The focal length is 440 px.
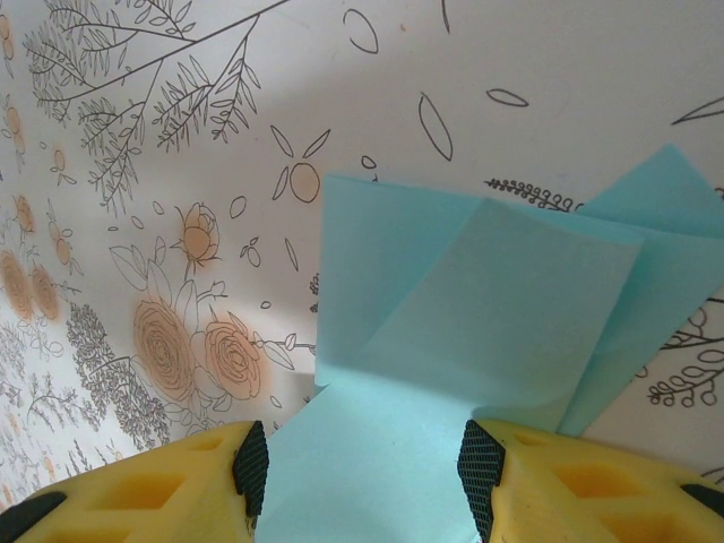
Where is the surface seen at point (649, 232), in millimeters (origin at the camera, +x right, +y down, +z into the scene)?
(42, -6, 65)

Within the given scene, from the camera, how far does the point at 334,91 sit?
0.302 feet

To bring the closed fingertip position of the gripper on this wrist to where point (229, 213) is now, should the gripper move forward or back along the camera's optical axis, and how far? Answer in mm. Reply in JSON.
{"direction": "forward", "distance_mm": 28}

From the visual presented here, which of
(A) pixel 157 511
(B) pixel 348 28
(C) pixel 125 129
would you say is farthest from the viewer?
(C) pixel 125 129

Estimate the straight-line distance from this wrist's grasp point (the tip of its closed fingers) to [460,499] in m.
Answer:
0.024

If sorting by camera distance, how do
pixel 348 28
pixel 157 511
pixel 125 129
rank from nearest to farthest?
pixel 157 511
pixel 348 28
pixel 125 129

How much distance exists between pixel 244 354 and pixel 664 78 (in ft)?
0.386

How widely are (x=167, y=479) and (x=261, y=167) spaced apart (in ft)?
0.234

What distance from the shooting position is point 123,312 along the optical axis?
173mm

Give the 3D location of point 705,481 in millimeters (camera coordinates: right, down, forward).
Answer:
(50, 31, 65)

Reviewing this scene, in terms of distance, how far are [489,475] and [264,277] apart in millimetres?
72

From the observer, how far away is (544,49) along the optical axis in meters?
0.068

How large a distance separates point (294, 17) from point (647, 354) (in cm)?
9.3

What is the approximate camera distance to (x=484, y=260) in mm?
80

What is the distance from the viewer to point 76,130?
0.162 meters

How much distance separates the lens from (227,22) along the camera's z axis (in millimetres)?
105

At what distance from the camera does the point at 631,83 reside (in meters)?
0.063

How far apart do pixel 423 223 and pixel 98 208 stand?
137 millimetres

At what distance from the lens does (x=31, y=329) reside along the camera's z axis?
247mm

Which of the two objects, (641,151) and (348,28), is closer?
(641,151)

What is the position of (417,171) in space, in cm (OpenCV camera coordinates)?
(1.0, -1.9, 8.5)

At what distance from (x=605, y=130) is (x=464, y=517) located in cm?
8.2

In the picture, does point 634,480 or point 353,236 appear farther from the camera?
point 353,236

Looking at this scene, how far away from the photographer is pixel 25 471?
1.096 ft

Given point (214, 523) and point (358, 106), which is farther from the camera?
point (358, 106)

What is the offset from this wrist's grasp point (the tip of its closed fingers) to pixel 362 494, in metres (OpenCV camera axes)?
(-0.002, 0.021, 0.017)

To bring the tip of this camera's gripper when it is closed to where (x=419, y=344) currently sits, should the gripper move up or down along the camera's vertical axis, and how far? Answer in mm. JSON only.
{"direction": "up", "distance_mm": 20}
